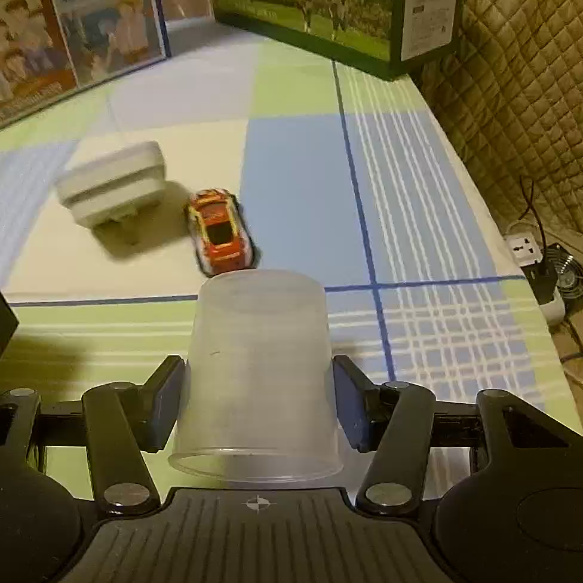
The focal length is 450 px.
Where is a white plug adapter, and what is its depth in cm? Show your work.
Location: (115, 192)
Opposite edges: (70, 209), (165, 172)
Apparent size = √((165 - 70)² + (209 - 172)²) = 102 px
Actual size ≈ 5.7 cm
Distance from the camera = focal length · actual size / apparent size = 450 · 5.7 / 102 = 25.1 cm
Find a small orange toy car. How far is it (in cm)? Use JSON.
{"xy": [222, 230], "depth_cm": 24.0}
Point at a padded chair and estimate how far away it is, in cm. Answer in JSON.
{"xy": [551, 83], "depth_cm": 51.5}
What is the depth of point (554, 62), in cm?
49.3
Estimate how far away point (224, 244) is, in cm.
23.6
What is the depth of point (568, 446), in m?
0.060
